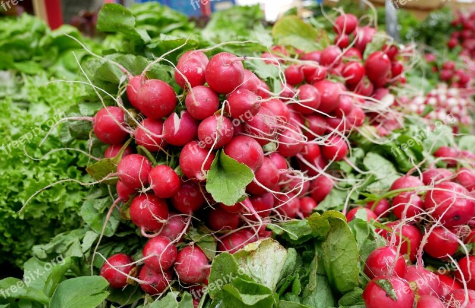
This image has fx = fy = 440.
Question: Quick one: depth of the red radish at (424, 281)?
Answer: That's 29.9 cm.

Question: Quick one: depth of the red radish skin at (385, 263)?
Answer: That's 30.5 cm.

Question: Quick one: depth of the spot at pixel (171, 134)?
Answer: That's 32.0 cm.

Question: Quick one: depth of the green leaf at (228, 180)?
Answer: That's 30.8 cm.

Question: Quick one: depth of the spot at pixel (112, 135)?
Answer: That's 34.8 cm.

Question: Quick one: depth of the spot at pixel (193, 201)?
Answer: That's 32.9 cm.

